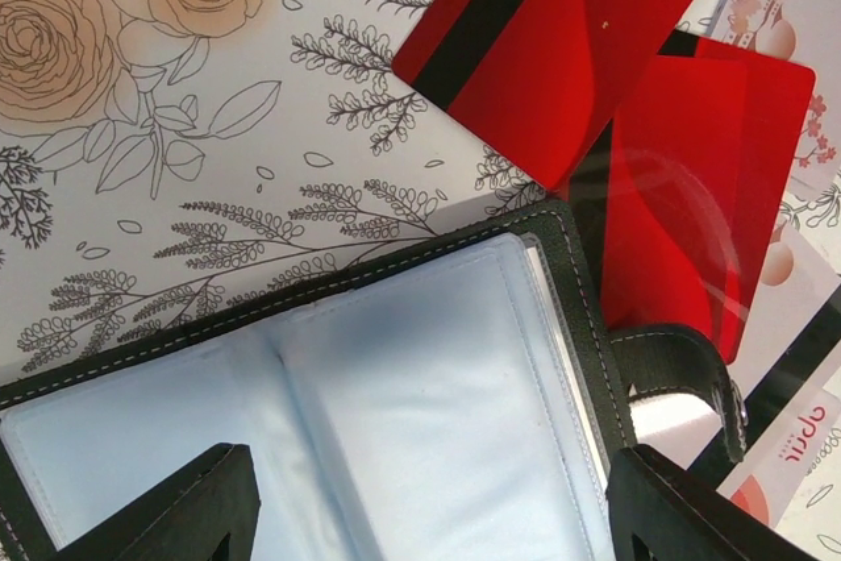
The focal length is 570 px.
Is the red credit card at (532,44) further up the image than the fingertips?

Yes.

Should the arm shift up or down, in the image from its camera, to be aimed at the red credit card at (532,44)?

Up.

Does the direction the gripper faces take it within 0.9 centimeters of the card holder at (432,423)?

No.

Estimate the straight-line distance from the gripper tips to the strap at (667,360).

Around 8.7 centimeters.

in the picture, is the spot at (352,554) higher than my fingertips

No.

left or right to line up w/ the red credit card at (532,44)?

Right.

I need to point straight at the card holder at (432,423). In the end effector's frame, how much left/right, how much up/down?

0.1 centimeters left, 2.2 centimeters down.

